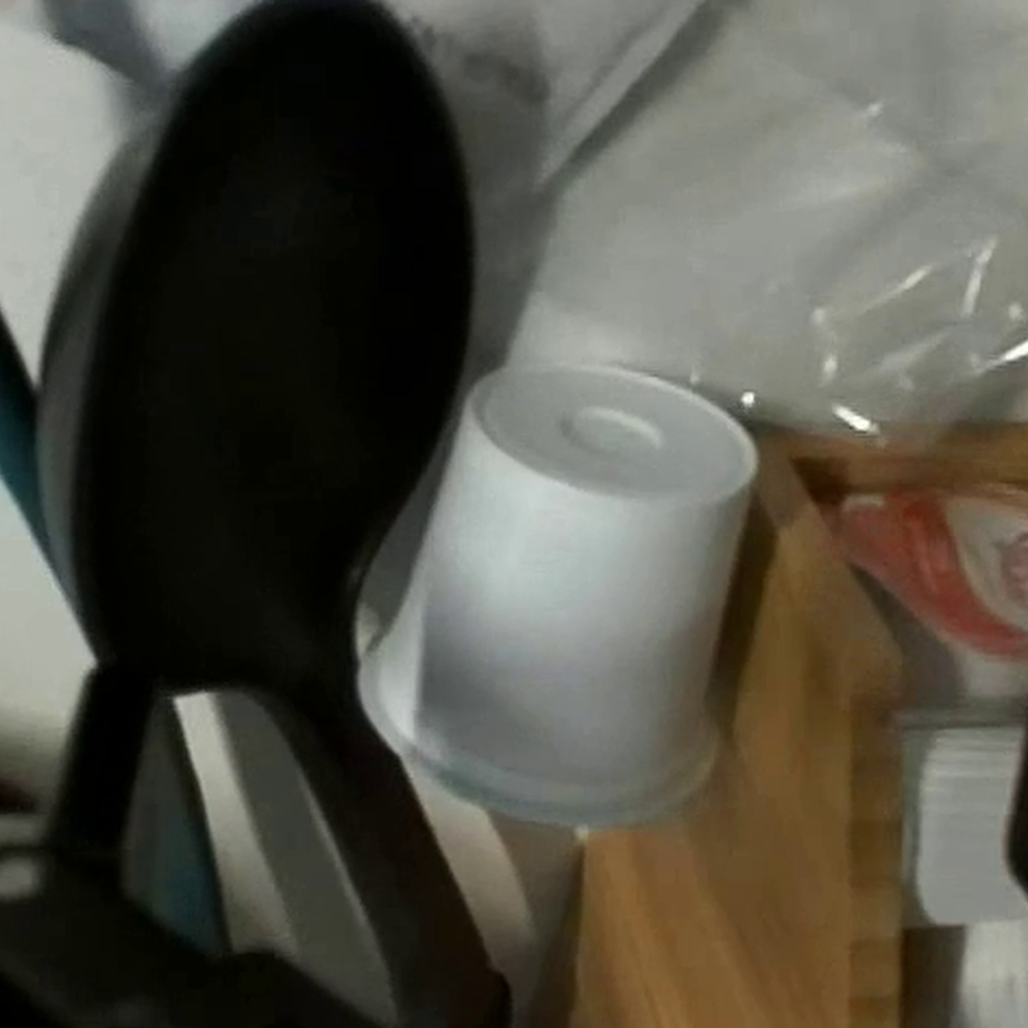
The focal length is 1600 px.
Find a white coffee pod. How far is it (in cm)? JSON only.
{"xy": [541, 658], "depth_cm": 19.6}
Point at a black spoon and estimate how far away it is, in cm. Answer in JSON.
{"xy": [260, 316], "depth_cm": 16.7}
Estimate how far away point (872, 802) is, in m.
0.193
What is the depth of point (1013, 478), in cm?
22.6
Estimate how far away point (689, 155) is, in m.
0.196
